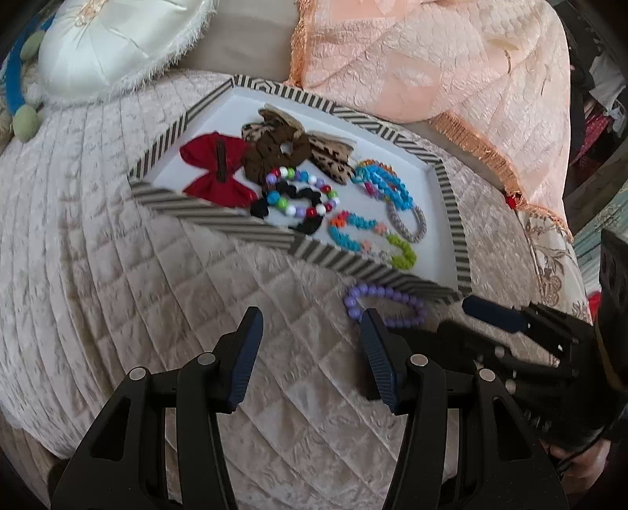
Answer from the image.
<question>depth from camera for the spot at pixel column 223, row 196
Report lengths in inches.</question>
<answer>~7.2 inches.</answer>
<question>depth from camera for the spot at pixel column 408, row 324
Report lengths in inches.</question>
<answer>~7.8 inches.</answer>
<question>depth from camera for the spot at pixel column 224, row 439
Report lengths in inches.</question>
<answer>~4.7 inches.</answer>
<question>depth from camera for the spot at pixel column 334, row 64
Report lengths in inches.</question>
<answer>~12.4 inches.</answer>
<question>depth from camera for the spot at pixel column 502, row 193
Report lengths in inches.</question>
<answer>~19.8 inches.</answer>
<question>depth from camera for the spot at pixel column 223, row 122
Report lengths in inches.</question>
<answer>~9.8 inches.</answer>
